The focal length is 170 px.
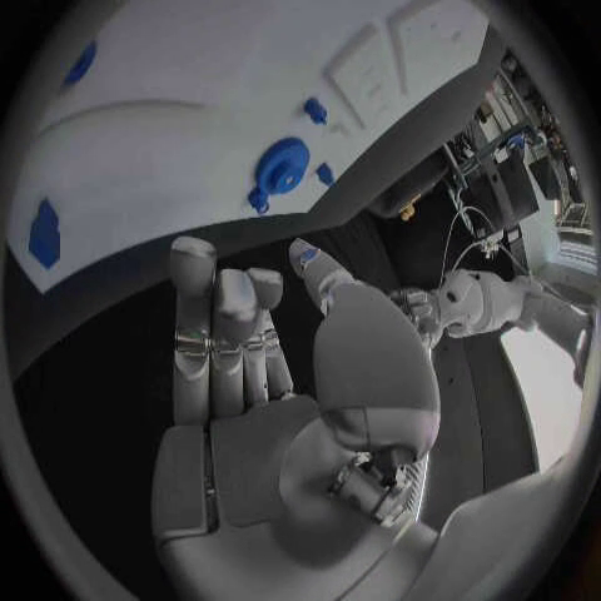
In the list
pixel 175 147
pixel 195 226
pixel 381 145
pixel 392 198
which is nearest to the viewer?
pixel 175 147

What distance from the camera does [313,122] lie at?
10.8 centimetres

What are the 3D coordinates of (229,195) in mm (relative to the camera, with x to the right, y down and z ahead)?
(-67, -86, 153)

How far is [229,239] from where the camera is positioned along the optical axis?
0.24 metres

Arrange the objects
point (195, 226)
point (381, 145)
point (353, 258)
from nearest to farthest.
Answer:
point (195, 226) → point (381, 145) → point (353, 258)

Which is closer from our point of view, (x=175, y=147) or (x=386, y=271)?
(x=175, y=147)

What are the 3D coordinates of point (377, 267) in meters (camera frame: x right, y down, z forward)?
(0.984, -0.326, 1.882)

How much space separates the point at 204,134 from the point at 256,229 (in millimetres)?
184

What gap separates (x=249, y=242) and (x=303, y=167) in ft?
0.55

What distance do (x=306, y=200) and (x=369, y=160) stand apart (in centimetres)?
14.7

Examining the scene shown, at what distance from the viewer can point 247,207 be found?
0.620 feet

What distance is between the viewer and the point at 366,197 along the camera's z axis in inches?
19.15

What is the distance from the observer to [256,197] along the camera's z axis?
0.546ft

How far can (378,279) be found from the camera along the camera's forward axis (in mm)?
1806

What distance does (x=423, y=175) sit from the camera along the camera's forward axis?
815 mm

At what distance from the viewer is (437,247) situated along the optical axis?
2.03 meters

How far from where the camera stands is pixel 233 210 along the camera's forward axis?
0.584 feet

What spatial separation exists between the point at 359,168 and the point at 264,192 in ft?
0.73

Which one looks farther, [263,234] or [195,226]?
[263,234]

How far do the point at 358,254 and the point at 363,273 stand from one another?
0.534 ft

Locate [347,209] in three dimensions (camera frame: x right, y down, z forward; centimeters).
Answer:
(16.8, -23.7, 50.4)

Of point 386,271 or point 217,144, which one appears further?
point 386,271

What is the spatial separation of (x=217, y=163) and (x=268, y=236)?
0.21m
